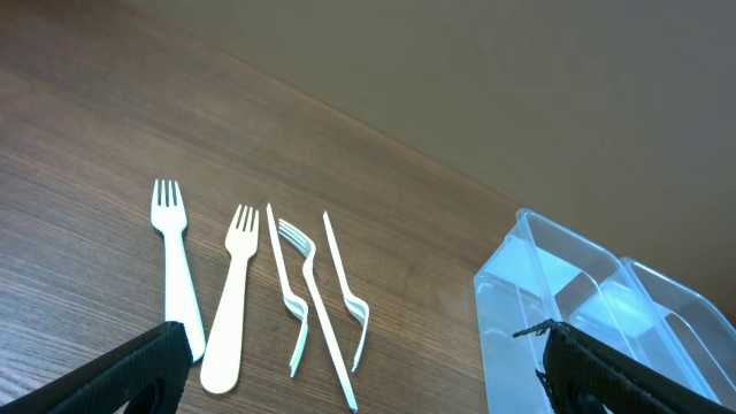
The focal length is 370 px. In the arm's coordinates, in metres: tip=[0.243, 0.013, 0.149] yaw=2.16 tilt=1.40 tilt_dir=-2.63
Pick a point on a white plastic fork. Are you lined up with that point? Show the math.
White plastic fork: at (294, 304)
Spot straight below the gripper: below the picture
Error right in the picture ≈ 0.012 m
Error up in the picture ≈ 0.130 m
Picture right, in the arm's axes = (cos(yaw), sin(yaw)) = (cos(2.16), sin(2.16)) = (-0.556, 0.831)
Picture up, in the arm's axes = (-sin(yaw), cos(yaw)) = (-0.831, -0.556)
Move = error right × picture right + error up × picture up = 0.012 × (-0.556, 0.831) + 0.130 × (-0.831, -0.556) = (-0.115, -0.062) m
Goal = tip + move = (0.243, 0.013) + (-0.115, -0.062) = (0.128, -0.049) m
Distance to move = √((-0.115)² + (-0.062)²) = 0.131 m
Lined up (within 0.02 m)? 0.131 ≥ 0.02, so no
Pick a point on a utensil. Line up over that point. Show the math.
Utensil: at (221, 362)
Spot straight below the gripper: below the picture
Error right in the picture ≈ -0.025 m
Error up in the picture ≈ 0.072 m
Picture right, in the arm's axes = (cos(yaw), sin(yaw)) = (cos(2.16), sin(2.16)) = (-0.556, 0.831)
Picture up, in the arm's axes = (-sin(yaw), cos(yaw)) = (-0.831, -0.556)
Move = error right × picture right + error up × picture up = -0.025 × (-0.556, 0.831) + 0.072 × (-0.831, -0.556) = (-0.046, -0.061) m
Goal = tip + move = (0.243, 0.013) + (-0.046, -0.061) = (0.197, -0.048) m
Distance to move = √((-0.046)² + (-0.061)²) = 0.076 m
Lined up to begin with (within 0.02 m)? 0.076 ≥ 0.02, so no
